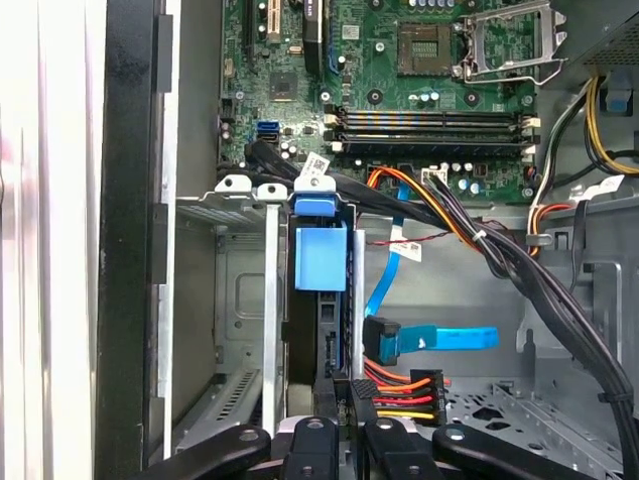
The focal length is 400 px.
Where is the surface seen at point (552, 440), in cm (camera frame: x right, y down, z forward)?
(13.6, 11.7, 23.0)

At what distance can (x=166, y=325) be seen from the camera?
15.9 centimetres

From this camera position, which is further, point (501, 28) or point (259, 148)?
point (501, 28)

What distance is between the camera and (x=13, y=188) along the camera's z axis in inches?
13.12

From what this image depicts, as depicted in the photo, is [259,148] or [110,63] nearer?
[110,63]

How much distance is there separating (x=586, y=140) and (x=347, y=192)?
7.44 inches

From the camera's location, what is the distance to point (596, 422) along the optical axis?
243 mm

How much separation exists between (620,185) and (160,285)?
251mm

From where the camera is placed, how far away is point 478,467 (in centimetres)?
10.0

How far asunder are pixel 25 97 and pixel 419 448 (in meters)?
0.400

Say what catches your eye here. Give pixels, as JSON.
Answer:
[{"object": "flat light-blue cable", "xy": [445, 340]}]

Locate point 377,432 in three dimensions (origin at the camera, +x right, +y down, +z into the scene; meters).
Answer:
(0.016, 0.053, 0.110)

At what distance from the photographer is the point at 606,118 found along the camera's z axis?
324mm

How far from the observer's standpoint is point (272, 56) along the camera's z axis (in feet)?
1.038

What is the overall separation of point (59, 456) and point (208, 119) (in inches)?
11.96

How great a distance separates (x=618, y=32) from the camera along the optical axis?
24.5 cm

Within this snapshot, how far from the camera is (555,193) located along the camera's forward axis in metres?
0.321

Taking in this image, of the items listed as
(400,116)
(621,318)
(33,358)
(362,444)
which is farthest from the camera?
(33,358)
